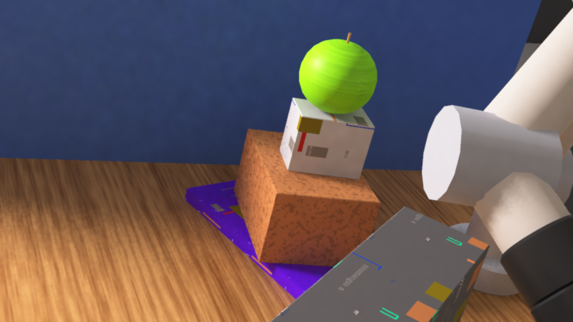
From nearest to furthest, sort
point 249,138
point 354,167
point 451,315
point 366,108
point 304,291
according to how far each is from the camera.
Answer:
point 451,315, point 304,291, point 354,167, point 249,138, point 366,108

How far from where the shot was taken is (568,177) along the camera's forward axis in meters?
0.810

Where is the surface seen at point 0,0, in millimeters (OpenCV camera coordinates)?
(-287, -161, 794)

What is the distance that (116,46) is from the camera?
0.862 m

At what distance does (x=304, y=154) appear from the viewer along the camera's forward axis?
787mm

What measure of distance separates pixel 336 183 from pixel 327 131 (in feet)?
0.179

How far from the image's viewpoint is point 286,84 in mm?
964

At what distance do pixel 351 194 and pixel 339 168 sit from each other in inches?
1.41

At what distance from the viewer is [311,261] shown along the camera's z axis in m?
0.792

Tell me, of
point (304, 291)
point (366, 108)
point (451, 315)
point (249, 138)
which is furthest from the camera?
point (366, 108)

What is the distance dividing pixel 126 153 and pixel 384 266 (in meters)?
0.576

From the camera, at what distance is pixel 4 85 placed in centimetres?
83.6

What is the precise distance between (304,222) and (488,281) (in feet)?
0.726

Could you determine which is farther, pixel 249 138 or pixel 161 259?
pixel 249 138

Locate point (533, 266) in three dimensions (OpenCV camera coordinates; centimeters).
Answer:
(17.9, 7.7, 57.5)

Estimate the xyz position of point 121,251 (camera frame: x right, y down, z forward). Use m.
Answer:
(-0.159, 0.087, 0.765)

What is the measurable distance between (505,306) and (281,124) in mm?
346

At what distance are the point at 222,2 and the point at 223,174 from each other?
20.9cm

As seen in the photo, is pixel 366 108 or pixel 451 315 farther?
pixel 366 108

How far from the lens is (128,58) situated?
0.873m

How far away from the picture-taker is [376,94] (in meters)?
1.023

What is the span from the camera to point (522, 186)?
0.593 metres
